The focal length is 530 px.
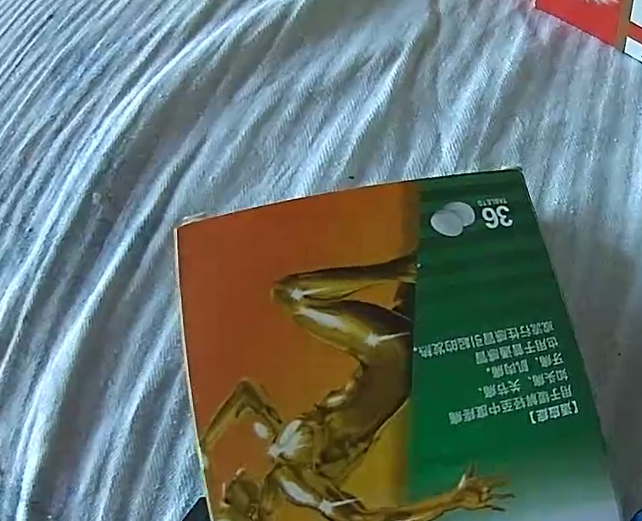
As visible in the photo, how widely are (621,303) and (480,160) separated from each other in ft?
0.189

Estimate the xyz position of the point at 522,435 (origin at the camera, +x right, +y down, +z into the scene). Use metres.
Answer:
(0.040, 0.035, 0.097)

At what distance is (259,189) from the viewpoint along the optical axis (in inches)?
5.96

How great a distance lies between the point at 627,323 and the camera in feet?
0.407

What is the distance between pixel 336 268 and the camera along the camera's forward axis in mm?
116

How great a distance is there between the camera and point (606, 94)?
0.523 feet

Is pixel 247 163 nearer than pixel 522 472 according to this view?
No

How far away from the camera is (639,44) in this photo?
16.0cm

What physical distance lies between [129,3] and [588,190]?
19.5 centimetres

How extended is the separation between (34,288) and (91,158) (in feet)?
0.148

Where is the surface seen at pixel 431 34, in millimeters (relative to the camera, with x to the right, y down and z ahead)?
(35, -82, 174)

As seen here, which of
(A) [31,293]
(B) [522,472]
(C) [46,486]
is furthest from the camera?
(A) [31,293]

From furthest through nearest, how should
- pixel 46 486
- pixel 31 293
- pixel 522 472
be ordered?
pixel 31 293 > pixel 46 486 > pixel 522 472

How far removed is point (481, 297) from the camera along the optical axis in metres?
0.110

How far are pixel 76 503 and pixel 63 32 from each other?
18.7 cm

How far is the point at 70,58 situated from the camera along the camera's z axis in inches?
7.48

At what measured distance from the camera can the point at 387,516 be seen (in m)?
0.093

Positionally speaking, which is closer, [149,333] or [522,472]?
[522,472]

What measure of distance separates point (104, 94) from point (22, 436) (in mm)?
117

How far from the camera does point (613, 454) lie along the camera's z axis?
109 mm

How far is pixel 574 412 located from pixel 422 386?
0.033m

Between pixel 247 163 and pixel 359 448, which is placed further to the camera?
pixel 247 163

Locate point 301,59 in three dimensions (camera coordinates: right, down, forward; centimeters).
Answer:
(-0.9, -6.8, 17.2)
